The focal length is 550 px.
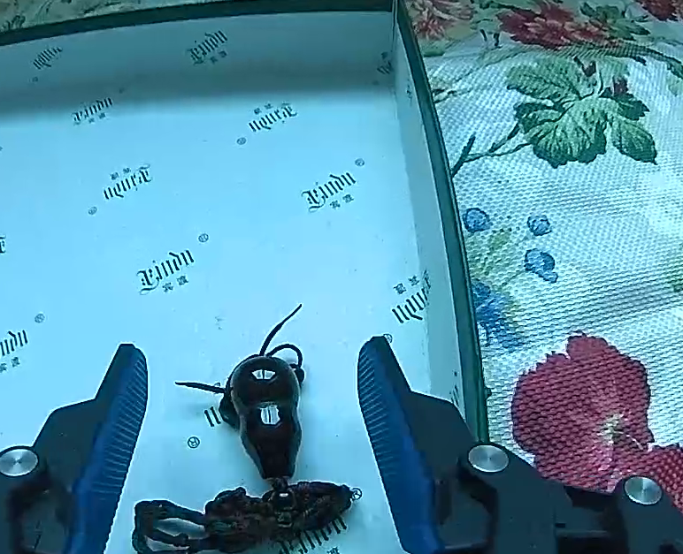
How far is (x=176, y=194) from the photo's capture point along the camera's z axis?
178 millimetres

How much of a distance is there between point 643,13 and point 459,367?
0.998 feet

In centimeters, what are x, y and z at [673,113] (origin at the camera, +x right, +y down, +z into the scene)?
(15.6, -6.8, 20.7)

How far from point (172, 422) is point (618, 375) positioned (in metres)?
0.130

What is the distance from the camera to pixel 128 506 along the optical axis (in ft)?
0.411

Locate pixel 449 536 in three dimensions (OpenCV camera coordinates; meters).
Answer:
(0.017, 0.038, 0.072)

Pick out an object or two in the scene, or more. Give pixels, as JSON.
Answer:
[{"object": "dark braided cord", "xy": [233, 522]}]

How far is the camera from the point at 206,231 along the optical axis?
170 millimetres

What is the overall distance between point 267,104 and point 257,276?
0.253 ft

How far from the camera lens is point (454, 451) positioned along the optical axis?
0.088 m

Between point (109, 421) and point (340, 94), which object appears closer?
point (109, 421)

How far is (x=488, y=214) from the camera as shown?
17.7 cm

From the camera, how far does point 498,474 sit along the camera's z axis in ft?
0.263

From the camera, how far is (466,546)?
0.231ft

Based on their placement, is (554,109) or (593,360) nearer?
(593,360)

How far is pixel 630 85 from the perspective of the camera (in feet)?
0.711

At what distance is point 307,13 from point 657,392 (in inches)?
7.08
